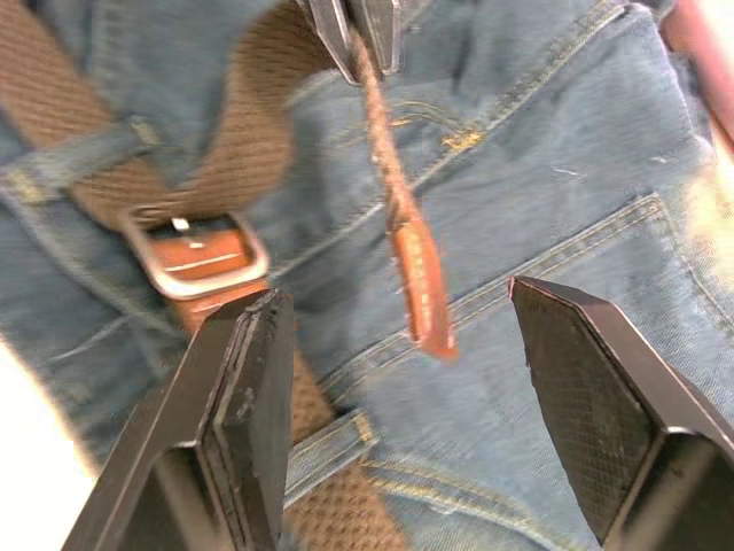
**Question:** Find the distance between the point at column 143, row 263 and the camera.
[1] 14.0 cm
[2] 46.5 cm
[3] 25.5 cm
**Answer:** 1

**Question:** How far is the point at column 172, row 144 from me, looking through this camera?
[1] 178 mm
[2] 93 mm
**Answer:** 1

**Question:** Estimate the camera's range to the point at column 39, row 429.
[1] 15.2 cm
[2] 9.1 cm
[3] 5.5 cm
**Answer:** 1

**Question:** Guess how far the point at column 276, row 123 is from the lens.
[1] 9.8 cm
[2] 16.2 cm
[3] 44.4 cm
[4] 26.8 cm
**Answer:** 2

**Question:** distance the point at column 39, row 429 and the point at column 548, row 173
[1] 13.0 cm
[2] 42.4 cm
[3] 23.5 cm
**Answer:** 3

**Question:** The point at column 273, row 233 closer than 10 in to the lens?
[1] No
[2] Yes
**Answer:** 2

